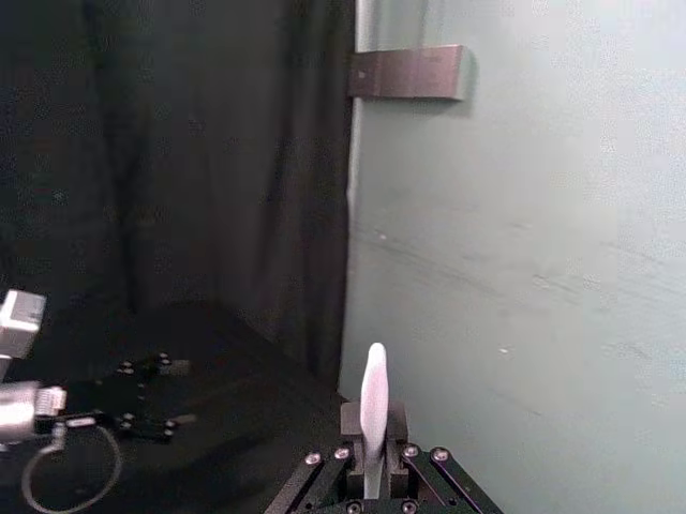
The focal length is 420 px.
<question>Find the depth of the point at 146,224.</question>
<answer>approx. 870 mm</answer>
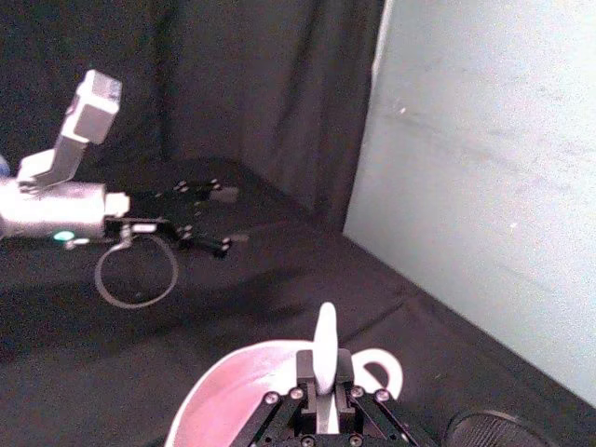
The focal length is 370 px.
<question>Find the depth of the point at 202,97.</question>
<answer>approx. 832 mm</answer>
